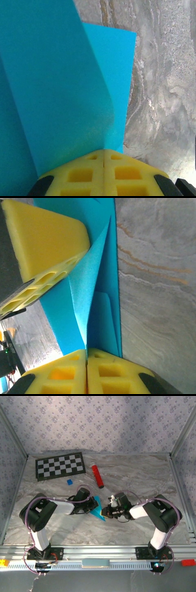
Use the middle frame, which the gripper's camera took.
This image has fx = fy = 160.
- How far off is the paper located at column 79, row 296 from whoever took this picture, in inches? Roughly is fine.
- 4 inches
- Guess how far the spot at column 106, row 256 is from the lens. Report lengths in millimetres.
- 78 millimetres
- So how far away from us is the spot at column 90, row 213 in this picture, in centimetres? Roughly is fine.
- 8 centimetres
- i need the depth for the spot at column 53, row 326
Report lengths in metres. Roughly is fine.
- 0.14 metres
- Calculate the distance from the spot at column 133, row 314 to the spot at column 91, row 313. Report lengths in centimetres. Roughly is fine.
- 3 centimetres
